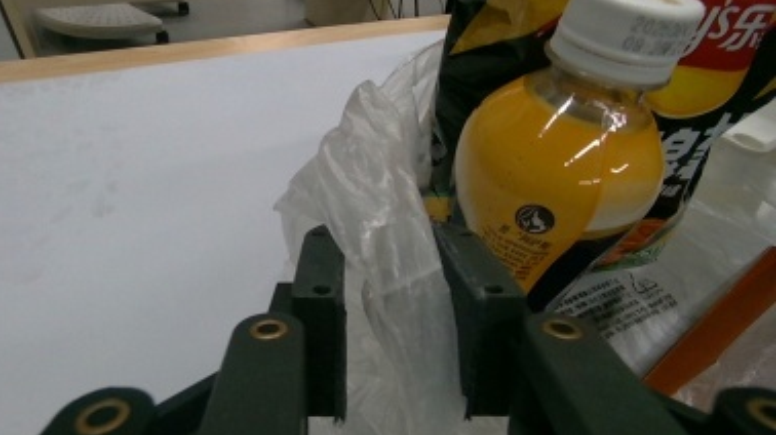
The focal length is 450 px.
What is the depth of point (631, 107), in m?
0.116
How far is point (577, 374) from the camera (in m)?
0.061
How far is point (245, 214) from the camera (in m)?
0.276
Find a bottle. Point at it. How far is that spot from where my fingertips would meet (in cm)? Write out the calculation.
Where the fingertips would meet: pixel (379, 263), depth ≈ 11.4 cm
Bottle: pixel (559, 161), depth ≈ 11.9 cm
Ahead = object depth − fingertip depth = 11.9 − 11.4 = 0.5 cm
Right of the fingertips ≈ 4.9 cm
Down from the fingertips ≈ -2.7 cm
Straight-line distance = √(ahead² + right² + down²) = √(0.5² + 4.9² + (-2.7)²) = 5.6 cm
